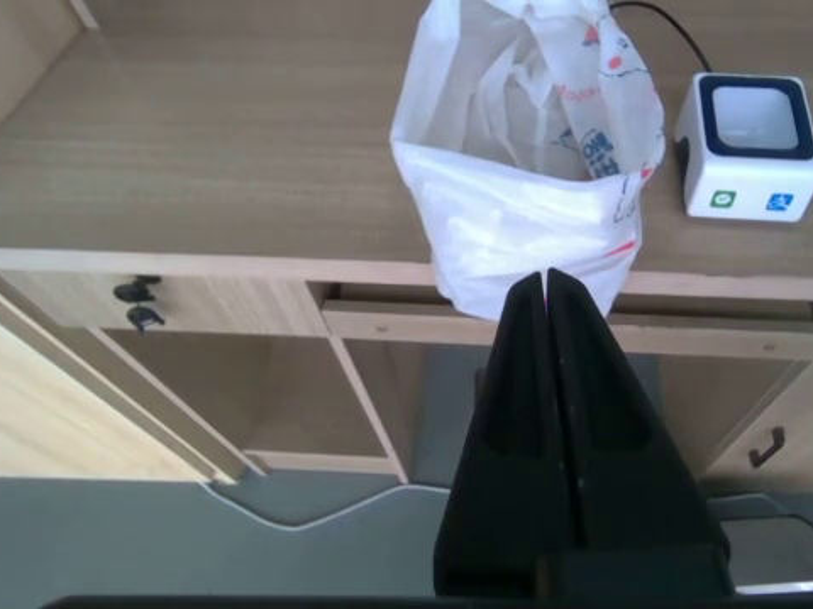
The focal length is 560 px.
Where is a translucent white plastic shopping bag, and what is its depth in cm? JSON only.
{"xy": [529, 144], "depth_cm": 53.5}
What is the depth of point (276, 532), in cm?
105.2
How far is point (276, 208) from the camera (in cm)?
49.2
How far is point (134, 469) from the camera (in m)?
0.968
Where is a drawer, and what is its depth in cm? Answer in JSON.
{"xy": [236, 305], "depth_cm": 55.0}
